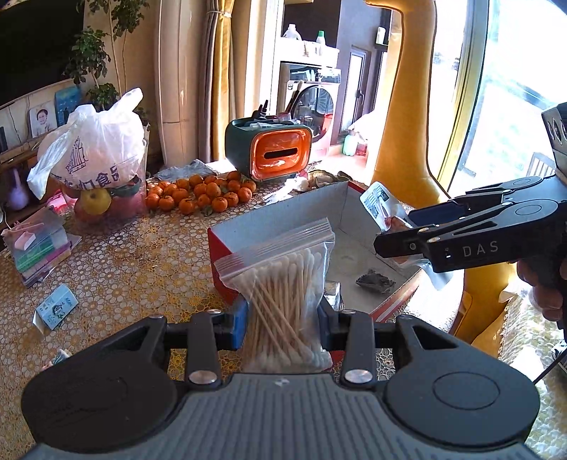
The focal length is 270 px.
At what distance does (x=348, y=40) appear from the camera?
1.777 m

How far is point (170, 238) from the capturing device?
0.475 metres

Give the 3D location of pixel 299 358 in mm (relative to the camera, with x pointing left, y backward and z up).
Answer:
(-8, -110, -56)

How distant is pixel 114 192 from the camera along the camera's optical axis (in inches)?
17.52

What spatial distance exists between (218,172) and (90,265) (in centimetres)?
43.0

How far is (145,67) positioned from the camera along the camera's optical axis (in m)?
1.288

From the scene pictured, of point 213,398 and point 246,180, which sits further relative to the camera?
point 246,180

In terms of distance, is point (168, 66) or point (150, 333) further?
point (168, 66)

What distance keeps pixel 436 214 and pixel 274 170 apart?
19.17 inches

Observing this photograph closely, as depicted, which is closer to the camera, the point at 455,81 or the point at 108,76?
the point at 455,81

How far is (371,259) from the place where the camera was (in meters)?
0.464

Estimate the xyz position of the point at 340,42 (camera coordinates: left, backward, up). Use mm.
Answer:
(-489, -1734, 1596)

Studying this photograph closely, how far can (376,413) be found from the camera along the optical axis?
0.045m

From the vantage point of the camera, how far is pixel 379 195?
8.66 inches

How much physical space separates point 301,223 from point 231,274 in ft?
1.019

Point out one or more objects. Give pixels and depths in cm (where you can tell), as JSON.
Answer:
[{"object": "red box", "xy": [217, 258]}, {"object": "dark crumpled wrapper", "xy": [375, 281], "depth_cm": 39.5}]

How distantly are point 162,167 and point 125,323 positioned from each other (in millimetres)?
1675

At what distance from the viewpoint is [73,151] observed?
0.342 m
